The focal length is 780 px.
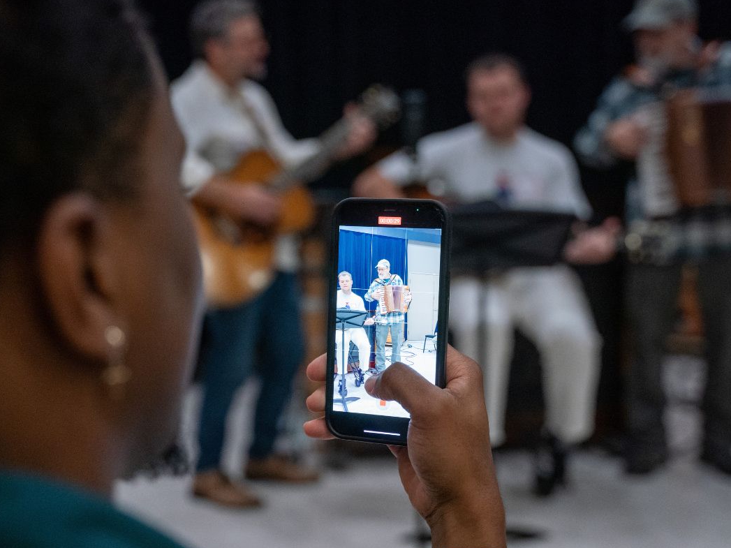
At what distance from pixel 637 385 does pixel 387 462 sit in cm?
97

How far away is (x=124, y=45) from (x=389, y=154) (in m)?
3.65

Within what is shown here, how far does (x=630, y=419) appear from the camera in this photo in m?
2.98

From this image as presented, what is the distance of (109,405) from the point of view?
434 millimetres

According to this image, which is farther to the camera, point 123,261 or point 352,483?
point 352,483

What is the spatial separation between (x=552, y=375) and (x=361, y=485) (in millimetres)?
764

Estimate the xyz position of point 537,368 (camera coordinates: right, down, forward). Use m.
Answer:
(0.66, 0.36, 3.02)

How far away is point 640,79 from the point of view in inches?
115

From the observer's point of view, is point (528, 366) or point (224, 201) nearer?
point (224, 201)

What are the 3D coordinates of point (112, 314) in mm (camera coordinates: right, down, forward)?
(-138, 22, 421)

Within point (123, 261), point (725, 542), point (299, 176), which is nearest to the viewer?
point (123, 261)

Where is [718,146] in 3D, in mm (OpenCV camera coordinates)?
(1242, -449, 2777)

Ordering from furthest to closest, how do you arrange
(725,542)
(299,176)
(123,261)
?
(299,176)
(725,542)
(123,261)

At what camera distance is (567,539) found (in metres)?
2.23

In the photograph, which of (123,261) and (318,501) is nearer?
(123,261)

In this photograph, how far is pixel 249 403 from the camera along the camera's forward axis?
3.97 meters

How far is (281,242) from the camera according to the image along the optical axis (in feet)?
8.63

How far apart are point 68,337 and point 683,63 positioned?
2896 mm

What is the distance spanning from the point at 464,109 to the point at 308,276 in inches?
78.2

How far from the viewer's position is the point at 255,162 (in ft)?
8.45

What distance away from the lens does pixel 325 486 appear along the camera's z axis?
8.86ft

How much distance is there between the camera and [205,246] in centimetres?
248

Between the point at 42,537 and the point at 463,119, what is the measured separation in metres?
5.55
